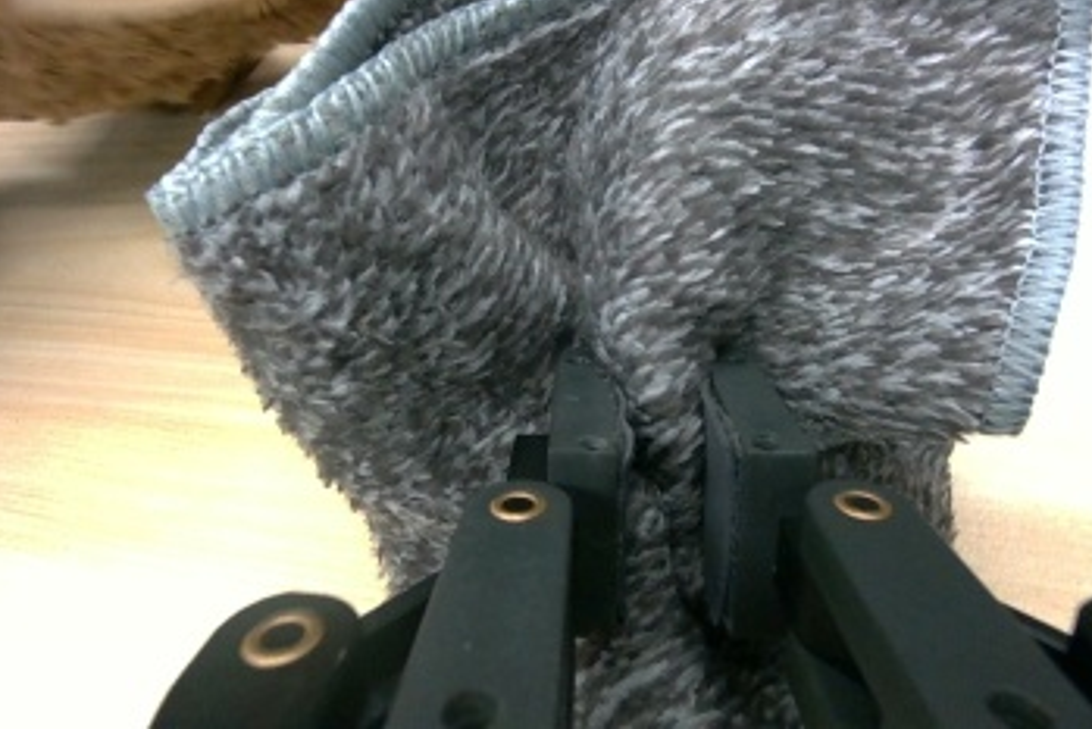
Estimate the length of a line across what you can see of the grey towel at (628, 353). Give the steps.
Real size ≈ 9.8 cm
Edge pixels: (239, 353), (1046, 353)
Apparent size = 1046 - 239 = 807 px
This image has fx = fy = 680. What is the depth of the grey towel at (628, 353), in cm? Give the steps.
Distance = focal length · real size / apparent size = 680 · 9.8 / 807 = 8.3 cm
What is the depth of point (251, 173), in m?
0.073
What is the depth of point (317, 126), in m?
0.075
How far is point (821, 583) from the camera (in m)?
0.064
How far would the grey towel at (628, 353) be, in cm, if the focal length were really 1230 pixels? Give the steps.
Distance = focal length · real size / apparent size = 1230 · 9.8 / 807 = 14.9 cm
